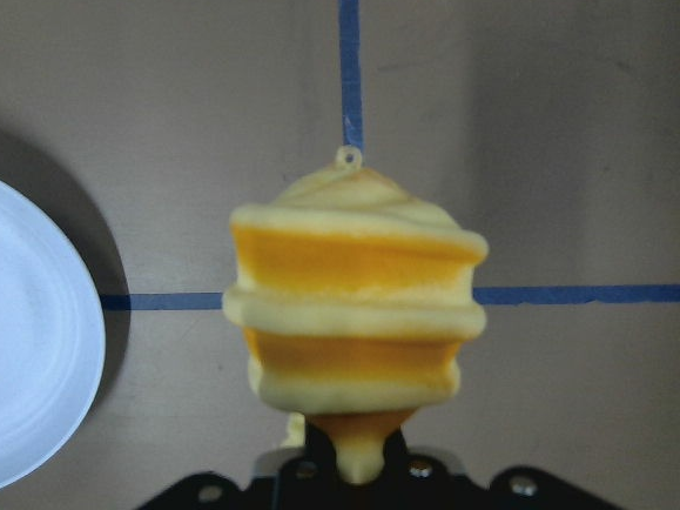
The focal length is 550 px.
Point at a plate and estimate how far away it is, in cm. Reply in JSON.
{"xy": [15, 315], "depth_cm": 31.2}
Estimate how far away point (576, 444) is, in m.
0.307
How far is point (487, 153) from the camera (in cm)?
27.5
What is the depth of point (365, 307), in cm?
13.0
